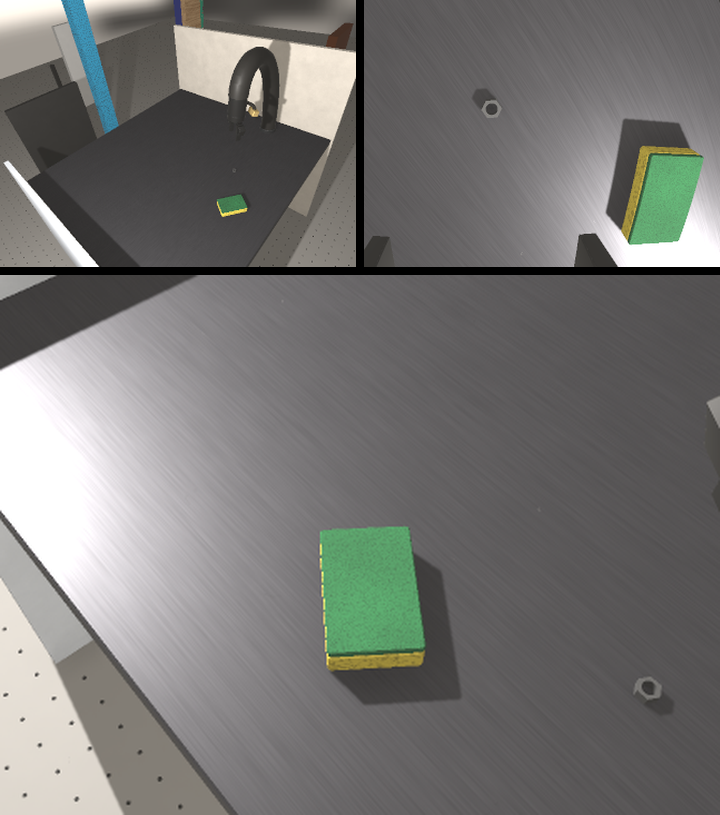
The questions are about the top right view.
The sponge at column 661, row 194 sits 32.8 cm from the camera.
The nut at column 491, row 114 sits 29.8 cm from the camera.
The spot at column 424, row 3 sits 26.4 cm from the camera.
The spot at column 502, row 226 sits 34.0 cm from the camera.
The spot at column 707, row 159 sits 35.9 cm from the camera.
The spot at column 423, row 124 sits 29.6 cm from the camera.
